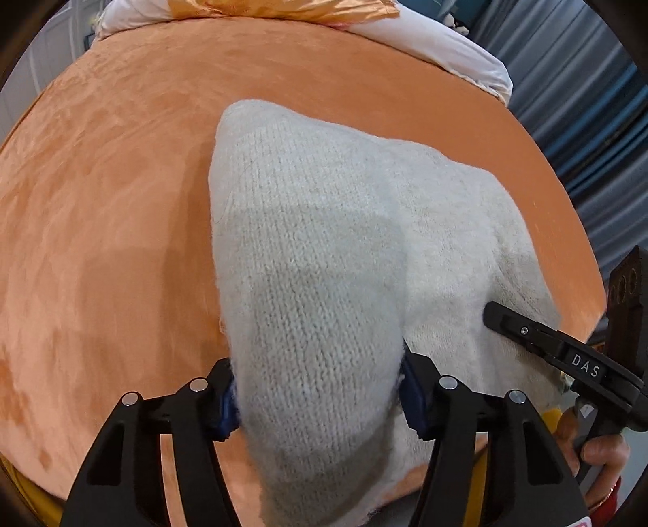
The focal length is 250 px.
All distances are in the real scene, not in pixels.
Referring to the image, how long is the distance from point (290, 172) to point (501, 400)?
0.13m

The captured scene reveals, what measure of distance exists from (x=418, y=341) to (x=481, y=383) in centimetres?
7.5

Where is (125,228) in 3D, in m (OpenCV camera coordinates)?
(-0.159, -0.035, 0.150)

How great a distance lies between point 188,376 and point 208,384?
72 mm

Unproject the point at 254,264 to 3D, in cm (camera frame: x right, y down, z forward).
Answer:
(-2.7, -0.3, 9.3)

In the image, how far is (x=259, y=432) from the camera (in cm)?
7.7

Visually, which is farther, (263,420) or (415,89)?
(415,89)

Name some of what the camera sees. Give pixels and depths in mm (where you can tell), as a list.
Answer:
- orange bed [101,202]
- grey knit sweater [324,251]: 95 mm
- gold pillow [280,8]

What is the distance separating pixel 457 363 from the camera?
6.06 inches

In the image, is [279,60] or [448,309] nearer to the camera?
[448,309]

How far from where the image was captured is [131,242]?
0.15 m

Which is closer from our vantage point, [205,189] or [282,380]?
[282,380]

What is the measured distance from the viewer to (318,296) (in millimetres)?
89

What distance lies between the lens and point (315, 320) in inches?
3.36

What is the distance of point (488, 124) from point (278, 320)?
0.70 meters

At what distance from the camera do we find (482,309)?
0.17m

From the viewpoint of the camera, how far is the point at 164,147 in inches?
7.36

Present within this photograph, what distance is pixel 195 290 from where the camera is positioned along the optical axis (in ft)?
0.50
